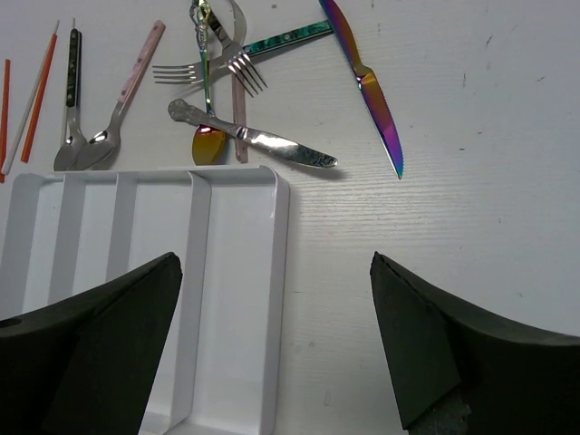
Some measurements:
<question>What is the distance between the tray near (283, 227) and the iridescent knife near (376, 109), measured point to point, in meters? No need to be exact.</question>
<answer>about 0.15 m</answer>
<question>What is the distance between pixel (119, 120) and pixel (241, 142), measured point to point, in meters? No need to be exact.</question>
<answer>about 0.18 m</answer>
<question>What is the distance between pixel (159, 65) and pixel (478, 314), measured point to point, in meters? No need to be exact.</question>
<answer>about 0.47 m</answer>
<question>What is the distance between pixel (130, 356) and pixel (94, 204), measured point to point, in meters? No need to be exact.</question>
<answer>about 0.40 m</answer>
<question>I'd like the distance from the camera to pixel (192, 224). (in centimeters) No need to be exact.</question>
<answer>about 37 cm</answer>
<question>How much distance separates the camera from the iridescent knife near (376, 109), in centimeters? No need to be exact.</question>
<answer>about 36 cm</answer>
